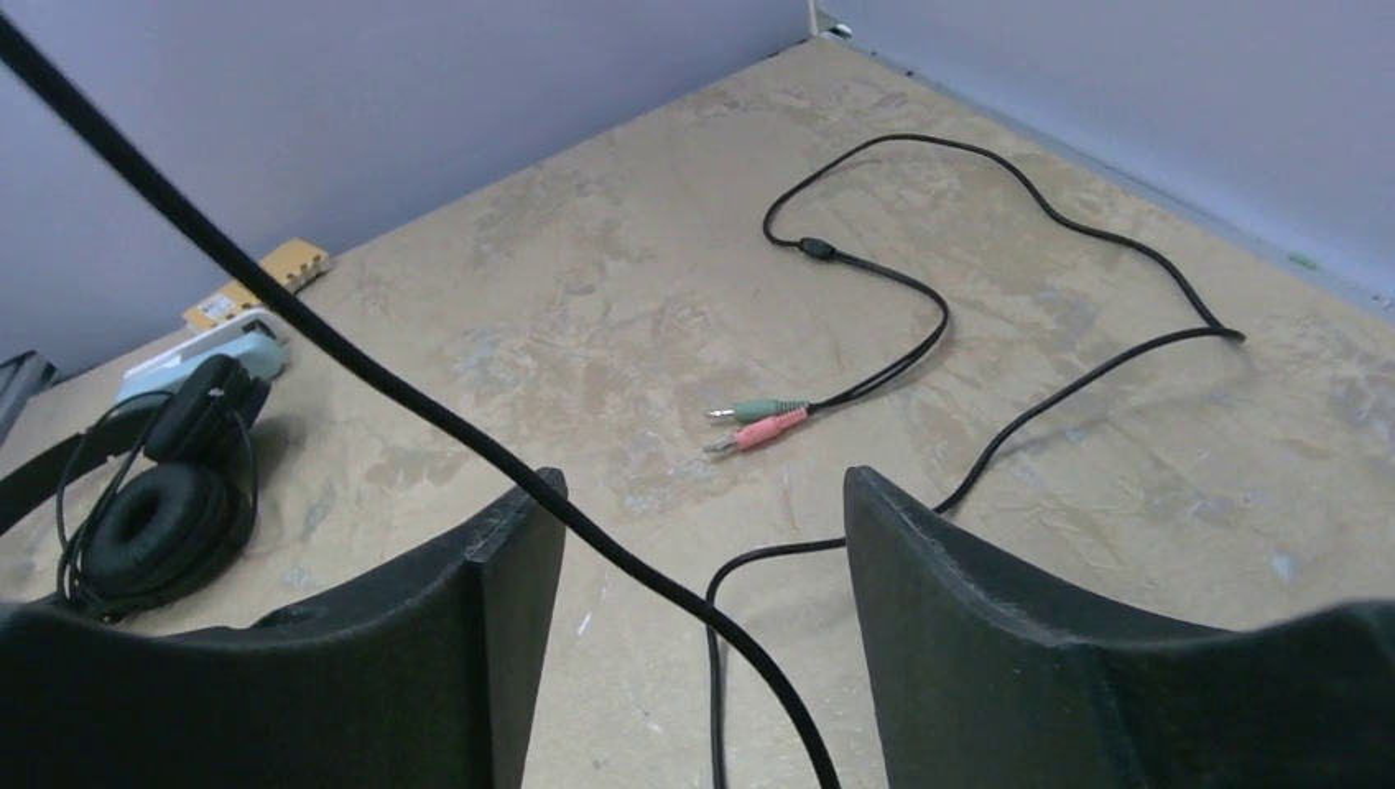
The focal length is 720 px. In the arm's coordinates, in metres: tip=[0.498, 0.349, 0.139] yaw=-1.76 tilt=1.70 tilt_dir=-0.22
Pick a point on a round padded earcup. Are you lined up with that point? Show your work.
Round padded earcup: pixel (171, 530)
Where the gripper would land if lowered straight down: (807, 712)
Offset right in the image: about -0.286 m
Offset up in the image: about 0.102 m
Image right, in the arm's axes = (cos(yaw), sin(yaw)) = (cos(-1.76), sin(-1.76)) = (-0.188, -0.982)
Image up, in the arm's axes = (-sin(yaw), cos(yaw)) = (0.982, -0.188)
Move = offset right * image right + offset up * image up = -0.286 * (-0.188, -0.982) + 0.102 * (0.982, -0.188) = (0.154, 0.262) m
Goal = tip + move = (0.498, 0.349) + (0.154, 0.262) = (0.652, 0.611) m
Distance to move = sqrt(0.154^2 + 0.262^2) = 0.304 m
Lined up (within 0.02 m)? 0.304 >= 0.02, so no
